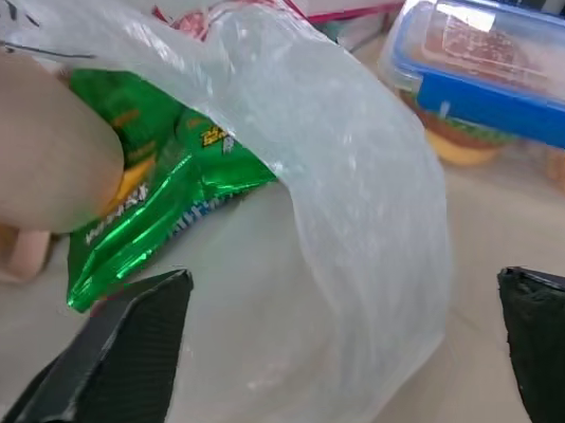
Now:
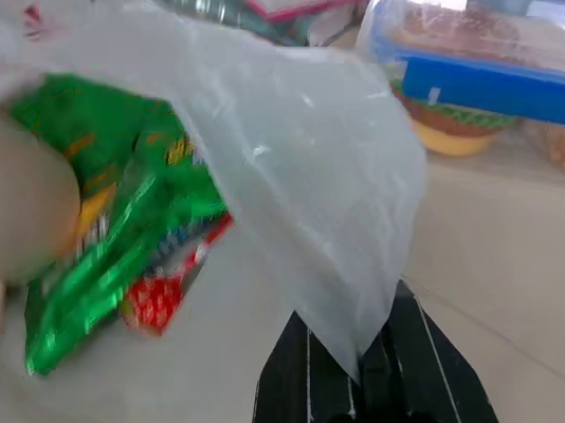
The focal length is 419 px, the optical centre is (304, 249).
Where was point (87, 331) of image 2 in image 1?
[119, 278]
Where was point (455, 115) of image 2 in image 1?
[463, 128]
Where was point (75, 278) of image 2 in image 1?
[114, 233]
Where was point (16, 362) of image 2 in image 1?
[56, 298]
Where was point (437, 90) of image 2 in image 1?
[448, 104]
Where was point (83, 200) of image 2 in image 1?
[125, 168]
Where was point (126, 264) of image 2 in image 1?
[156, 227]
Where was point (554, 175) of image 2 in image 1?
[550, 192]
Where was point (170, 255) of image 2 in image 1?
[193, 224]
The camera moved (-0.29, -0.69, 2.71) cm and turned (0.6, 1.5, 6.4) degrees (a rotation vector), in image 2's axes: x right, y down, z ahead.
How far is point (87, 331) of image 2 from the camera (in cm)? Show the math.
In image 1: (119, 278)
Lens distortion: small
Corrected for the turn = (119, 278) rotated by (-0.6, -1.5, -6.4) degrees = (110, 304)
Shift in y = 304 - 331 = -27 px
Pixels from centre = 304 - 249 = 55 px
Depth = (focal length * move down - pixels from centre * move ahead) / shift = (419 * (-0.69) - 55 * 2.71) / (-27) = (-289.11 - 149.05) / (-27) = -438.16 / (-27) = 16.2 cm
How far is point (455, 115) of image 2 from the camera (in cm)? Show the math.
In image 1: (463, 128)
Lens distortion: small
Corrected for the turn = (463, 128) rotated by (-0.6, -1.5, -6.4) degrees = (436, 118)
Shift in x = 436 - 455 = -19 px
Pixels from centre = 436 - 304 = 132 px
Depth = (focal length * move right - pixels from centre * move ahead) / shift = (419 * (-0.29) - 132 * 2.71) / (-19) = (-121.51 - 357.72) / (-19) = -479.23 / (-19) = 25.2 cm
